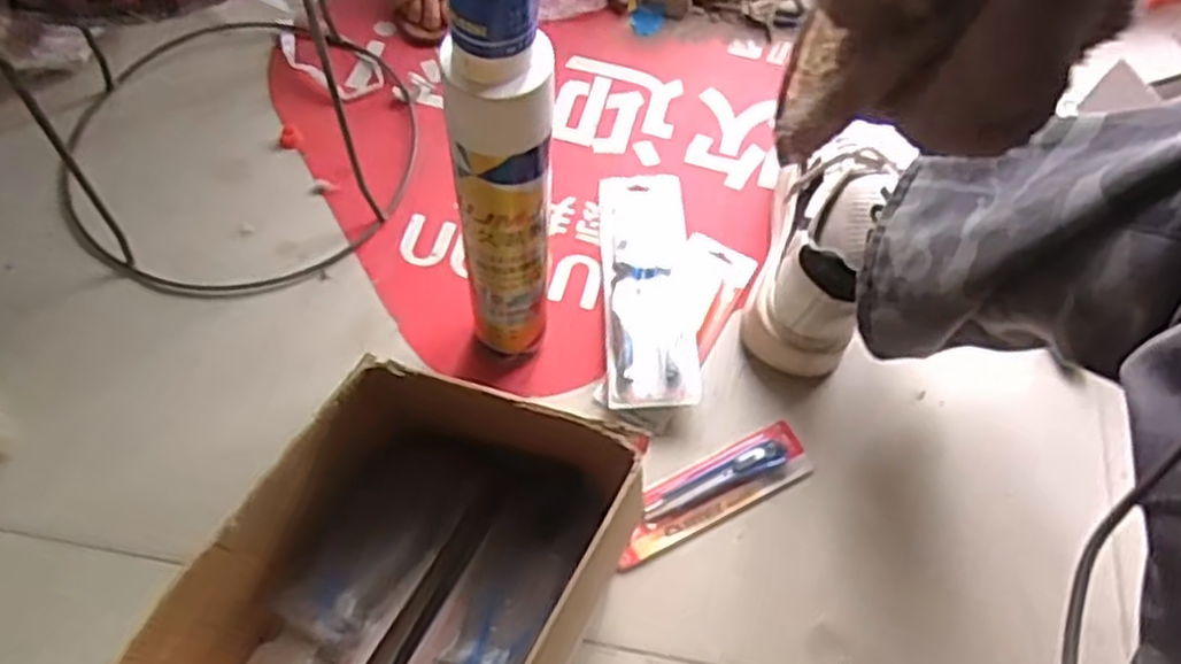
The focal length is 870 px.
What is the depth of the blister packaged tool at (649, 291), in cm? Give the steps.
Edge pixels: (640, 175), (654, 407)
True span across the view ~ 21.2 cm
Apparent span = sqrt((654 - 640)**2 + (407 - 175)**2) = 232 px
Depth = focal length * true span / apparent span = 870 * 21.2 / 232 = 79.5 cm
